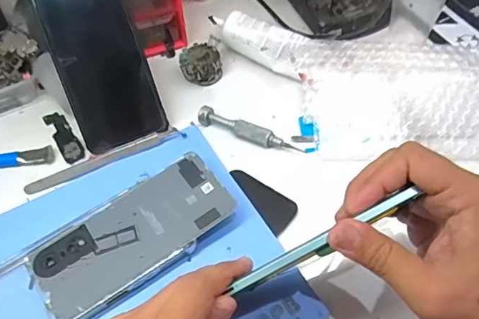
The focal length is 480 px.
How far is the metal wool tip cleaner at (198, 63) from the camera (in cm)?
49.7
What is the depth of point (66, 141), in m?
0.47
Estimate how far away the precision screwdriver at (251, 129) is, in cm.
45.4
